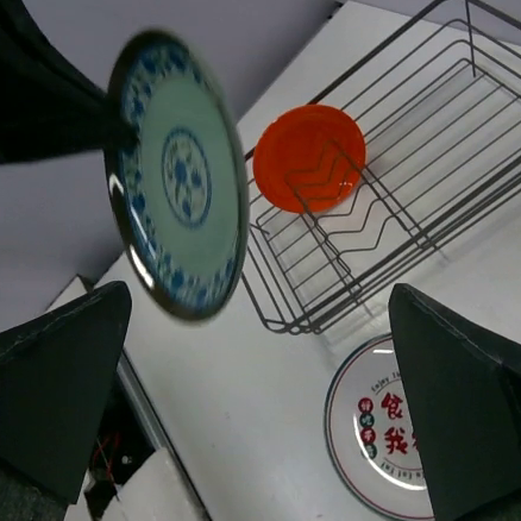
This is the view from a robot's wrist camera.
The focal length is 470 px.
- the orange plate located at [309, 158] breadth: 6.0 in.
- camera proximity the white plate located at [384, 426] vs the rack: The white plate.
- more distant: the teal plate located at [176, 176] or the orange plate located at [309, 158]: The orange plate.
